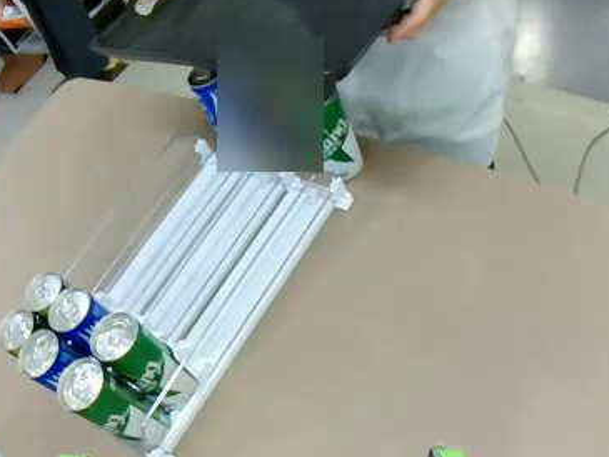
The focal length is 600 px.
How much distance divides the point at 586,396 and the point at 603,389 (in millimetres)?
18

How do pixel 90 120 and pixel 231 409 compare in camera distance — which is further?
pixel 90 120

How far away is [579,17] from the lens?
6.801ft

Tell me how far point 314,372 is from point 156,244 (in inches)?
11.46

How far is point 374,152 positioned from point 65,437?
0.514 m

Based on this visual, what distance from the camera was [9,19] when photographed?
2958 millimetres

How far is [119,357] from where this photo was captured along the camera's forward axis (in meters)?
0.521

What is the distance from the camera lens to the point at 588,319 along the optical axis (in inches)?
21.64

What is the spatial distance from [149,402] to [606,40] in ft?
6.777

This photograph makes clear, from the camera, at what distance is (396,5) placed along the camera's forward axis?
1.952 feet

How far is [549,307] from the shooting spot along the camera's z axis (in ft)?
1.868

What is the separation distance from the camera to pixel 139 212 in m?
0.830

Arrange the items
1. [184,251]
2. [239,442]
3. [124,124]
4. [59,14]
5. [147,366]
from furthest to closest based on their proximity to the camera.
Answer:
[59,14]
[124,124]
[184,251]
[239,442]
[147,366]

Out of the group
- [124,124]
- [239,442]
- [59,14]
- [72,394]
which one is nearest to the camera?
[72,394]

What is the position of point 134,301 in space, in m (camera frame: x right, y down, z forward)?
(-0.211, 0.089, 0.731)

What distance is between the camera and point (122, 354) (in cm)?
52.1

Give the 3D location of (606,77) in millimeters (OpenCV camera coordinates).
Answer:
(1035, -529, 1873)

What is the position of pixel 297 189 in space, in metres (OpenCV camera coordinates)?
(-0.008, -0.049, 0.750)

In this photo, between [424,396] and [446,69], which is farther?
[446,69]

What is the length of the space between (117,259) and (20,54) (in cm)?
301.6

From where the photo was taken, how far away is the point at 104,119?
1.000 meters

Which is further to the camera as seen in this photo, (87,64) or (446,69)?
(87,64)

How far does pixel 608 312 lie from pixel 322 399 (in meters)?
0.299
